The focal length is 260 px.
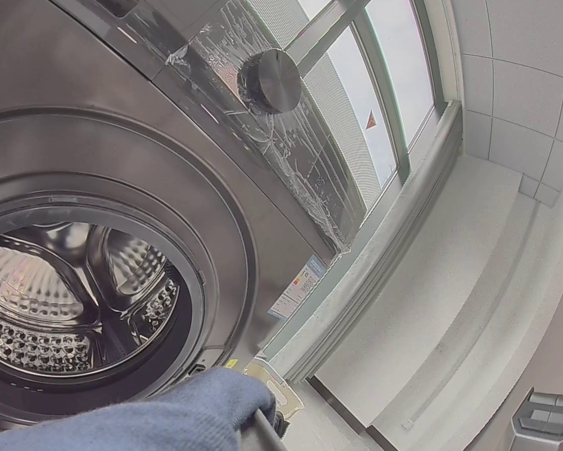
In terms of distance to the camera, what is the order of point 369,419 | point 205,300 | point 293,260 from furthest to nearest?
point 369,419 > point 293,260 > point 205,300

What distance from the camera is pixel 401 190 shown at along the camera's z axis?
2.07 metres

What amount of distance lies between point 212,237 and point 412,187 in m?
2.11

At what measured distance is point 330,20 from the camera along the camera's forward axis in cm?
108.9

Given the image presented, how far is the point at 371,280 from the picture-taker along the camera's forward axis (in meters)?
2.03

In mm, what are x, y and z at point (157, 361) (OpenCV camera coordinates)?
(-168, 193, 312)

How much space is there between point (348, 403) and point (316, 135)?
242.9 centimetres

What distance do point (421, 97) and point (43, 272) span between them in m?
2.62

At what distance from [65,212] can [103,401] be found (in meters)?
0.29

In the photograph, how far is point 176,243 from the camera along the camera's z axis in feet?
0.78

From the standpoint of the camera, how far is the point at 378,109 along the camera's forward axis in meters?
1.70

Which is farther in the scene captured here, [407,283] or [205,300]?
[407,283]

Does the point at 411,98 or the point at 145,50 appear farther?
the point at 411,98

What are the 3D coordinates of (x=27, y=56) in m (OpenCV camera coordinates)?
(-0.154, -0.119, 0.104)

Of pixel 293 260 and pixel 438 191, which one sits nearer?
pixel 293 260

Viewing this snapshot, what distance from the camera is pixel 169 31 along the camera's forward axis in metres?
0.16

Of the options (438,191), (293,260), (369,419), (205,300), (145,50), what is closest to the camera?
(145,50)

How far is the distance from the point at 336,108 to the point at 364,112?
0.29 metres

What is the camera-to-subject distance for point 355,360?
2172 mm

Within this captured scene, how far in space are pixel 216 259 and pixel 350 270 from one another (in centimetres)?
179.8

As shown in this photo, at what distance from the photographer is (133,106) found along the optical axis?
0.17 meters

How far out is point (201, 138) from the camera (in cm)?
21.3

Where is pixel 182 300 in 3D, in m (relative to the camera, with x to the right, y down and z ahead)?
(-0.120, 0.092, 0.299)
